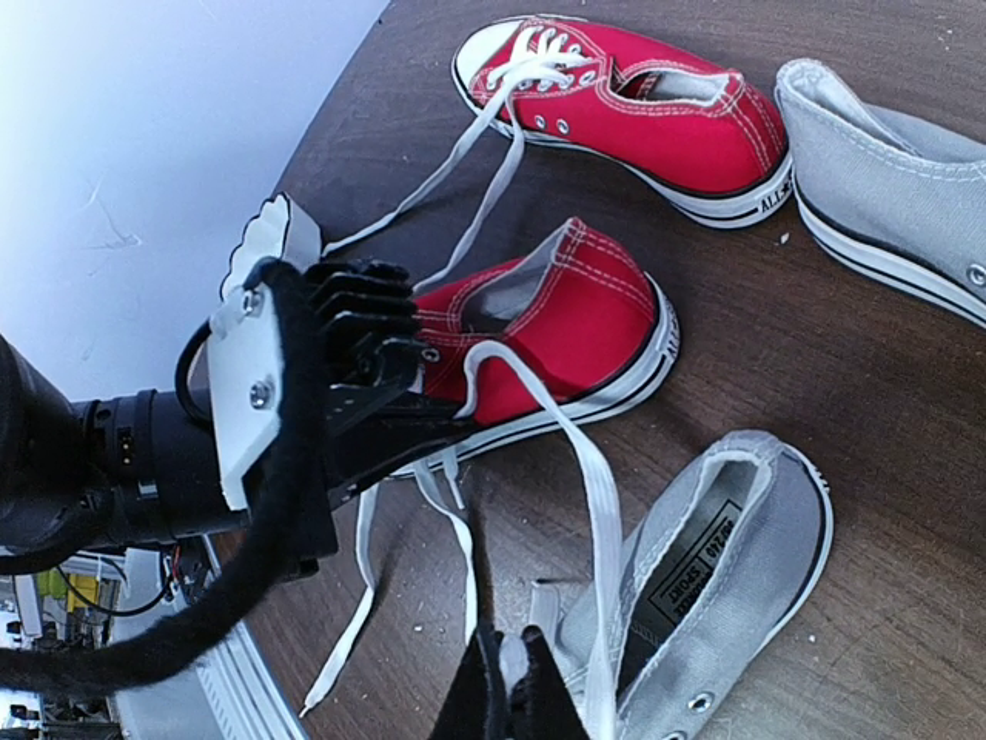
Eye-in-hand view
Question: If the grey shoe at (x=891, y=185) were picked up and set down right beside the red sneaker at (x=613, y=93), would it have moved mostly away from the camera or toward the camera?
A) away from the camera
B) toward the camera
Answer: A

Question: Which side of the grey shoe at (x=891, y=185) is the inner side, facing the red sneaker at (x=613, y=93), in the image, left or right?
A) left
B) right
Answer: A

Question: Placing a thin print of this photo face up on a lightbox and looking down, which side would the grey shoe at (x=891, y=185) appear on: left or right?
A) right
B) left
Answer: A

